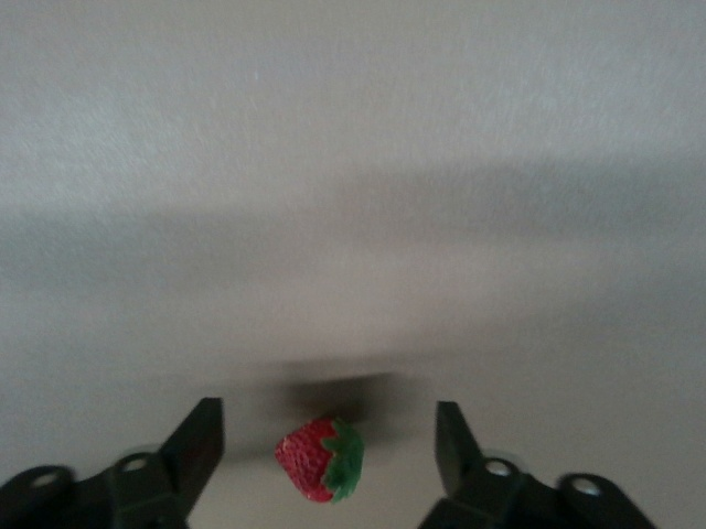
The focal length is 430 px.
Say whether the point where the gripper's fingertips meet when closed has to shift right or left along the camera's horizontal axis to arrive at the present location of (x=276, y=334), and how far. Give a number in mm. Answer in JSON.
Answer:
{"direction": "left", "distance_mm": 22}

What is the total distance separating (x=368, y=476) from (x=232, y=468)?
6.0cm

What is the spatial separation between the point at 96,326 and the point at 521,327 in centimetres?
17.2

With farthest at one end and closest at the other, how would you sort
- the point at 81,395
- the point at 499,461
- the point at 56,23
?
1. the point at 81,395
2. the point at 56,23
3. the point at 499,461

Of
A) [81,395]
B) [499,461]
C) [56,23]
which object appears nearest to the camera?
[499,461]

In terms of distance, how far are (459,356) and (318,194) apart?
87mm

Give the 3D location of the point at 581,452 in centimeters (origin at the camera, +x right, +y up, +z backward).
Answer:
(10.0, -8.1, -18.8)

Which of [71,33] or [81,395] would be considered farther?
[81,395]

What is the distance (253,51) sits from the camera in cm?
15.1

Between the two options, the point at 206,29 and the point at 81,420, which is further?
the point at 81,420

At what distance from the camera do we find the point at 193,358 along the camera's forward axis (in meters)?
0.17

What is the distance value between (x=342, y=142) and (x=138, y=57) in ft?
0.26

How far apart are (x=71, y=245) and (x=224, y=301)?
0.06 meters

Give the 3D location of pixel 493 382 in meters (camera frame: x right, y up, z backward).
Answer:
(0.058, -0.048, -0.180)

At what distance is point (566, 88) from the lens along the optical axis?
0.16 meters

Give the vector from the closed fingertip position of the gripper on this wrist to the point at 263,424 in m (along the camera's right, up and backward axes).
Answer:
(-0.029, -0.004, -0.016)

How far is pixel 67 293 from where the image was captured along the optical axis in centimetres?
16.7

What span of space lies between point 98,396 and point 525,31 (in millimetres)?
219

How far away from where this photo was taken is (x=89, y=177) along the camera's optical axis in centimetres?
15.8

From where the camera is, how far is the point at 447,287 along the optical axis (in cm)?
17.1

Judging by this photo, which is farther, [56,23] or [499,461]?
[56,23]

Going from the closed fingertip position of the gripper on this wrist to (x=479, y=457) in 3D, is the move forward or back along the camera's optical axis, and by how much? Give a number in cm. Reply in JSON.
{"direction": "back", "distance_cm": 4.9}

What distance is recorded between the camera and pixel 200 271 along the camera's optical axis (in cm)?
16.7

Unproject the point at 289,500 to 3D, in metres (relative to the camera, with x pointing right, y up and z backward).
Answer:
(-0.030, -0.103, -0.189)

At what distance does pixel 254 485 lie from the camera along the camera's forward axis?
18.7 centimetres

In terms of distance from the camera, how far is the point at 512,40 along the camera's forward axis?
0.15 meters

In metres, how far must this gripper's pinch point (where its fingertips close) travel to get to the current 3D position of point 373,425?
0.03
